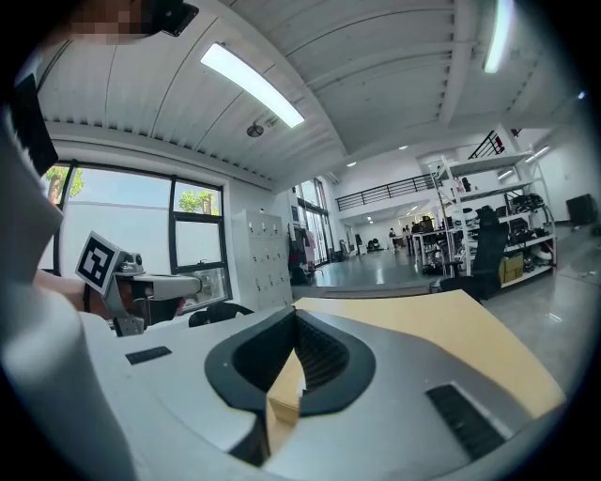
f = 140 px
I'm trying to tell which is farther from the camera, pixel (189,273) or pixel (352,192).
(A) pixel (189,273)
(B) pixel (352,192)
B
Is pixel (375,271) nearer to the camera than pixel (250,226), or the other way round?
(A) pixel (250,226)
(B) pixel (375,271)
A
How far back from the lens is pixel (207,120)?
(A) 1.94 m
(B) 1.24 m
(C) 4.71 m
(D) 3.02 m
B
